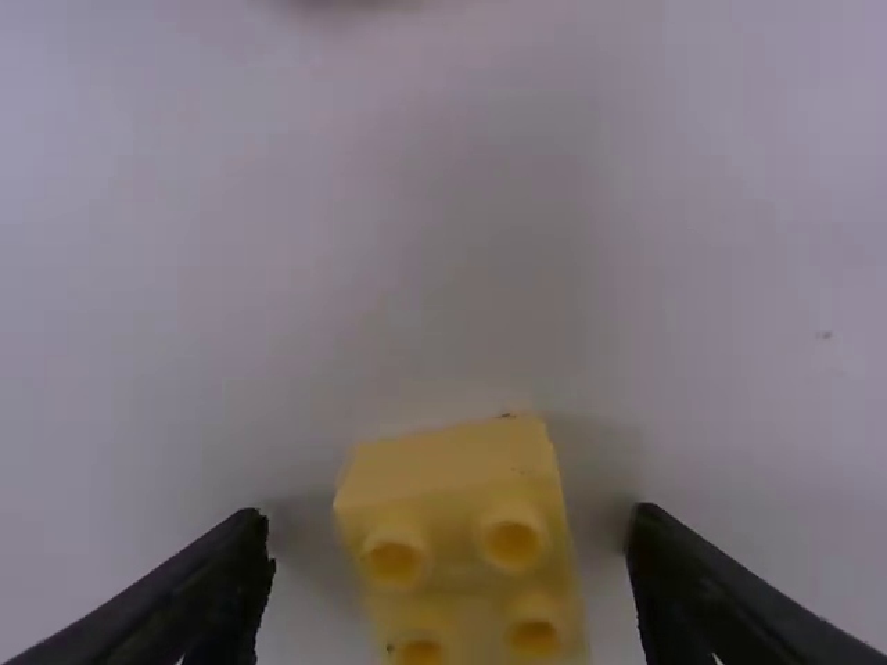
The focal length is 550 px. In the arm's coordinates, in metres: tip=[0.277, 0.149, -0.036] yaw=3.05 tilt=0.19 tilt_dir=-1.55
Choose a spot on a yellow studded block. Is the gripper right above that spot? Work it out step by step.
Yellow studded block: pixel (478, 534)
Spot straight below the gripper: (449, 538)
Gap right in the image ≈ 0.005 m
Gap up in the image ≈ 0.013 m
Image right, in the arm's axes = (cos(yaw), sin(yaw)) = (cos(3.05), sin(3.05)) = (-0.996, 0.091)
Image up, in the arm's axes = (-sin(yaw), cos(yaw)) = (-0.091, -0.996)
Move = gap right * image right + gap up * image up = 0.005 * (-0.996, 0.091) + 0.013 * (-0.091, -0.996) = (-0.006, -0.012) m
Goal = tip + move = (0.277, 0.149) + (-0.006, -0.012) = (0.271, 0.137) m
Distance to move = sqrt((-0.006)^2 + (-0.012)^2) = 0.013 m
Lined up (within 0.02 m)? 0.013 < 0.02, so yes
